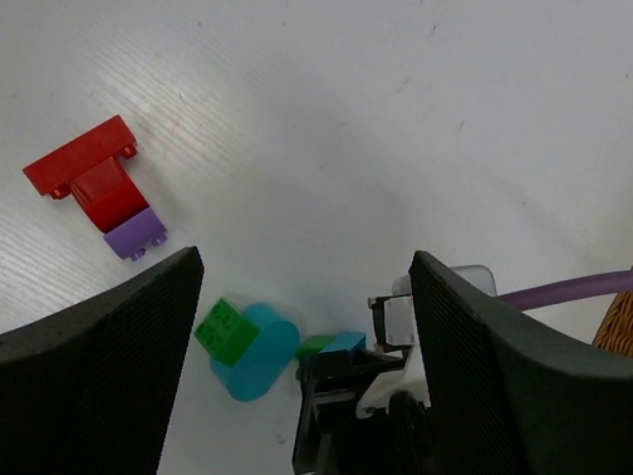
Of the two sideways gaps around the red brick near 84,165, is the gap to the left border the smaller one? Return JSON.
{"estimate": "yes"}
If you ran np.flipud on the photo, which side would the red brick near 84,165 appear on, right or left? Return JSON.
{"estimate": "left"}
